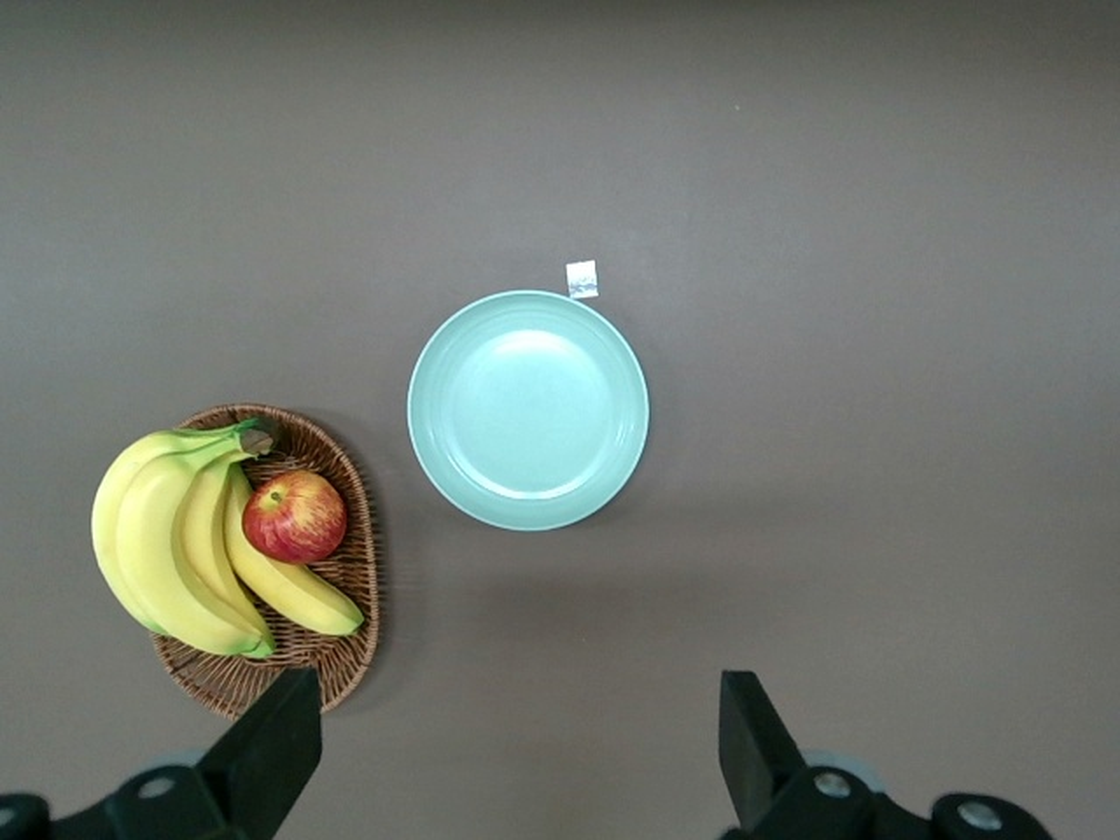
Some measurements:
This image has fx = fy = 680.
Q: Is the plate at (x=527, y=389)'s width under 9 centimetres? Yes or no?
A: no
